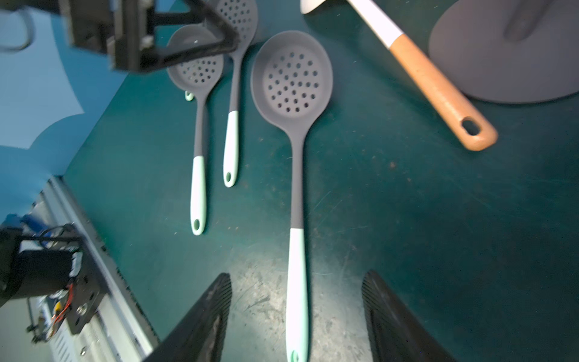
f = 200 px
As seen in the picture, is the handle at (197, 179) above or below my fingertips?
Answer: above
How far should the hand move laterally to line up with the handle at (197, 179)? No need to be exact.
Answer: left: 13 cm
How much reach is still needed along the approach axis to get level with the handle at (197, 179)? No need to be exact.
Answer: 19 cm
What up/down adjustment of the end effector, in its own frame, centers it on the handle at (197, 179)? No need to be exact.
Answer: down: 5 cm
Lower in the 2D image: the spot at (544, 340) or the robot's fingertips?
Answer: the spot at (544, 340)
